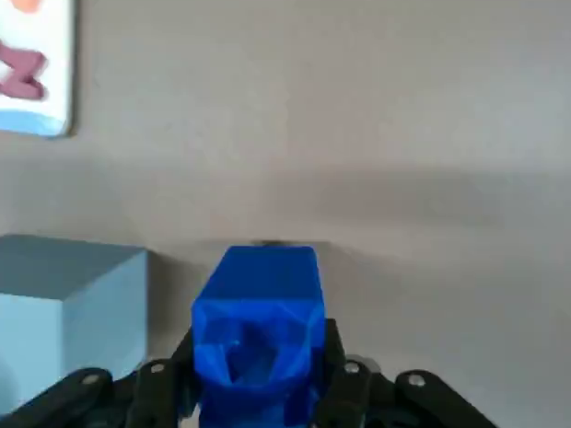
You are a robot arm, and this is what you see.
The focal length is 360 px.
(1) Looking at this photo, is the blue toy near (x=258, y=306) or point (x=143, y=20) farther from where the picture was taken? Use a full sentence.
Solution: Between the blue toy near (x=258, y=306) and point (x=143, y=20), the object deeper in the scene is point (x=143, y=20).
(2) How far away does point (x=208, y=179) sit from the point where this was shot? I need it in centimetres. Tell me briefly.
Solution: The z-distance from the camera to point (x=208, y=179) is 20.9 centimetres.
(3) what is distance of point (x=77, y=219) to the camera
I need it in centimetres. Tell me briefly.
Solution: Point (x=77, y=219) is at a depth of 21.8 centimetres.
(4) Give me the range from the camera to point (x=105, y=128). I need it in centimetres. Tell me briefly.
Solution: The camera is separated from point (x=105, y=128) by 20.7 centimetres.
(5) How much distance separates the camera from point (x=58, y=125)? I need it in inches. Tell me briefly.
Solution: Measured from the camera, point (x=58, y=125) is 8.1 inches away.
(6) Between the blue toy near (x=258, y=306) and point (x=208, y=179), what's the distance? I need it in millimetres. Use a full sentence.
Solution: Between the blue toy near (x=258, y=306) and point (x=208, y=179), the distance is 111 millimetres.
